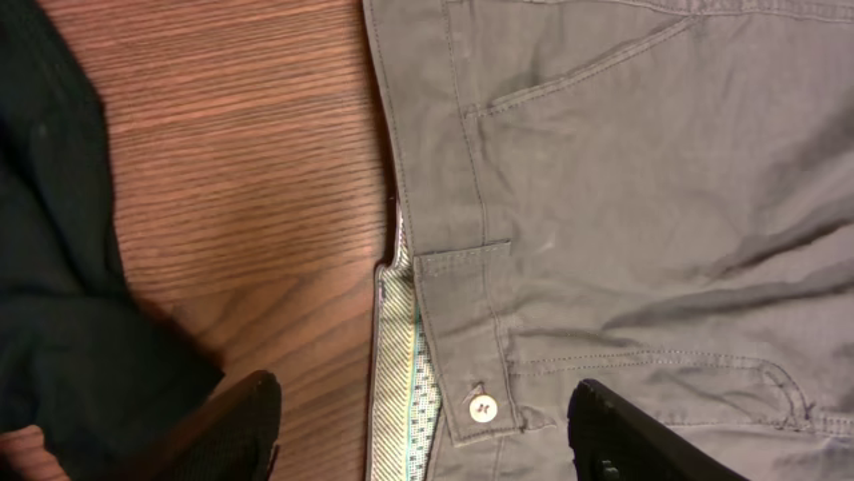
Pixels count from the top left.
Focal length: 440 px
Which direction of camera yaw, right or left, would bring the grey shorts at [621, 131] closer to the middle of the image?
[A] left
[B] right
[B] right
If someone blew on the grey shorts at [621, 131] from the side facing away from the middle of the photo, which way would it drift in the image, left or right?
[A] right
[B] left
[B] left
